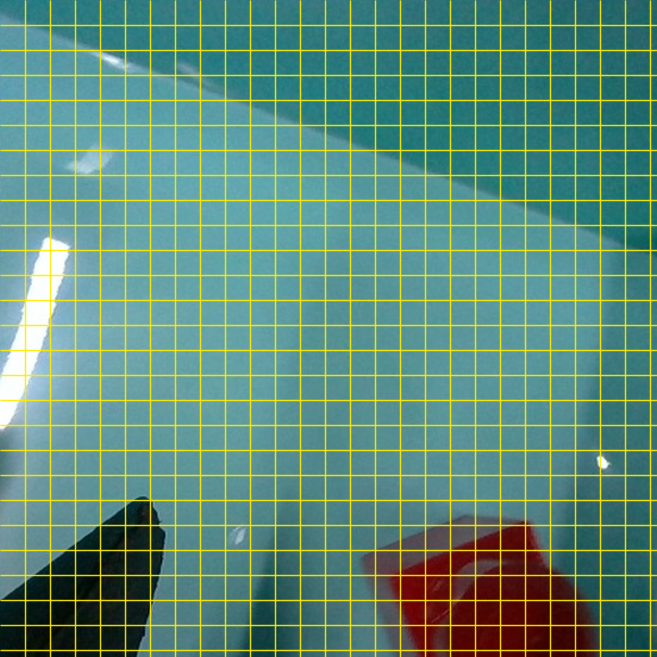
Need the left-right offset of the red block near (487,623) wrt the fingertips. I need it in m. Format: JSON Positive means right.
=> {"right_m": 0.010}
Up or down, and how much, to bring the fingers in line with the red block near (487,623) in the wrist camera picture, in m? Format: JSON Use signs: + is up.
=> {"up_m": -0.004}
